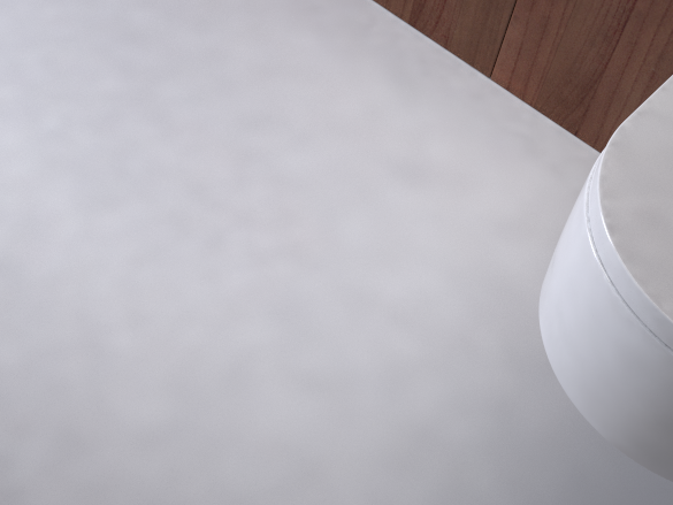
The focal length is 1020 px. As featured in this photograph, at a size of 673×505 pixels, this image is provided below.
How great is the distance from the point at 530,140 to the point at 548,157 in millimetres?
35

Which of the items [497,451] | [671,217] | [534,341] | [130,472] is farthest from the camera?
[534,341]

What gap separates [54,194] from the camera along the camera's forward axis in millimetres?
1300

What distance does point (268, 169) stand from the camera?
1.37 m

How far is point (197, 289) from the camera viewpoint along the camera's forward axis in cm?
124

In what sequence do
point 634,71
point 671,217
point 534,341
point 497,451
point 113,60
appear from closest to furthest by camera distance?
point 671,217 < point 497,451 < point 534,341 < point 634,71 < point 113,60

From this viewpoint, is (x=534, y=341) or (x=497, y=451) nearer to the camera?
(x=497, y=451)

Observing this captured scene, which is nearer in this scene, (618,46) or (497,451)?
(497,451)

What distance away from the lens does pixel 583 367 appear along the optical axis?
0.88 m

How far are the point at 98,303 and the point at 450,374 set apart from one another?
1.40 ft

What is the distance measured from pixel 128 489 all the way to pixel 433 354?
391 millimetres

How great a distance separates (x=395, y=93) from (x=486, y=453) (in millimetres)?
564

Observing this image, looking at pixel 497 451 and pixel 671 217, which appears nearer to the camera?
pixel 671 217

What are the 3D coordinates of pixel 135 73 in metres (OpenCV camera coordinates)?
(-0.29, -0.26, 1.45)

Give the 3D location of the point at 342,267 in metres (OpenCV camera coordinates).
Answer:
(0.01, 0.02, 1.29)

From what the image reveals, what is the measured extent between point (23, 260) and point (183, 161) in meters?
0.26

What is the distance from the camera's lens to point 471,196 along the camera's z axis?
1387mm

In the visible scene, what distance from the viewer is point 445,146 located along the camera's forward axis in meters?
1.44

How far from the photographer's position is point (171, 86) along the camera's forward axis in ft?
4.72

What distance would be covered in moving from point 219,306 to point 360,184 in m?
0.28

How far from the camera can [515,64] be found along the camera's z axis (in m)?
1.47

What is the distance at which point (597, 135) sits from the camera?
1447 millimetres

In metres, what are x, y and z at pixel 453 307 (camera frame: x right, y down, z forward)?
(0.14, 0.07, 1.28)
